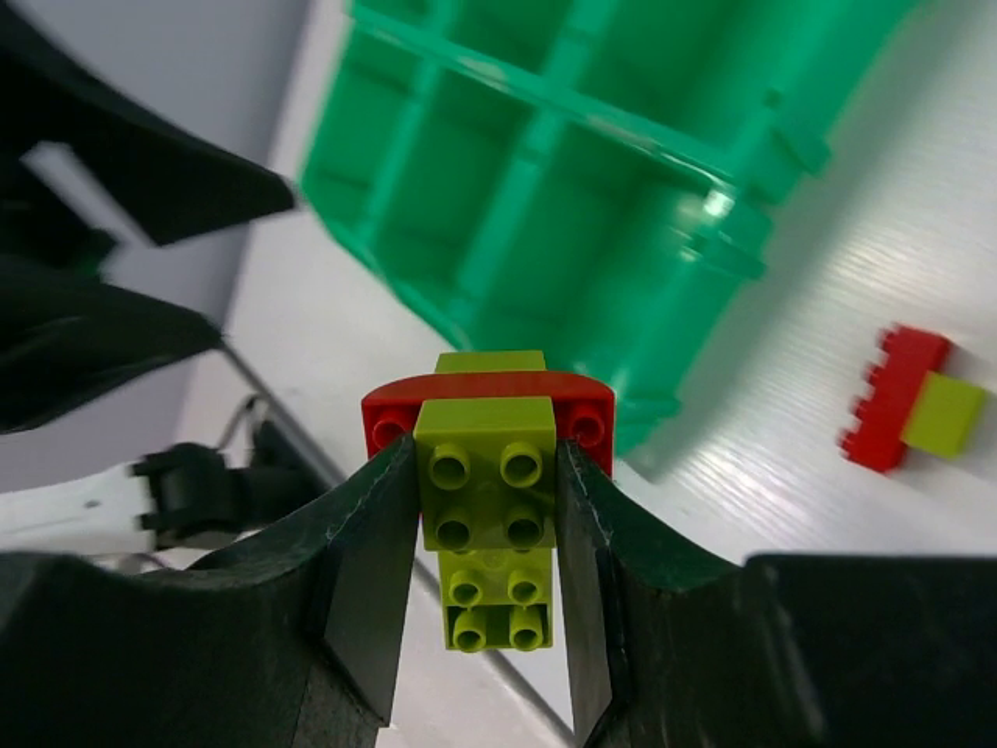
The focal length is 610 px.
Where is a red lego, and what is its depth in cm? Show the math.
Position in the image: (915, 351)
Endpoints: (862, 465), (921, 331)
Apparent size = √((921 − 862)² + (465 − 331)²) = 146 px
Physical size ≈ 6.2 cm
Distance from the camera = focal length × physical size / apparent size = 610 × 6.2 / 146 = 25.9 cm
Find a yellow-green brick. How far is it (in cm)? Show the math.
Position in the image: (479, 362)
Endpoints: (438, 363), (544, 359)
Apparent size = √((544 − 438)² + (363 − 359)²) = 106 px
Physical size ≈ 3.1 cm
Distance from the camera = focal length × physical size / apparent size = 610 × 3.1 / 106 = 17.8 cm
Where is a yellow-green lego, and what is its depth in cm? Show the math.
Position in the image: (943, 419)
Endpoints: (928, 451), (959, 381)
Apparent size = √((959 − 928)² + (451 − 381)²) = 77 px
Physical size ≈ 3.1 cm
Distance from the camera = focal length × physical size / apparent size = 610 × 3.1 / 77 = 24.6 cm
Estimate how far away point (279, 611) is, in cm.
5.8
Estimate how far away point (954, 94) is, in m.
0.28
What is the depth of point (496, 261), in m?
0.35
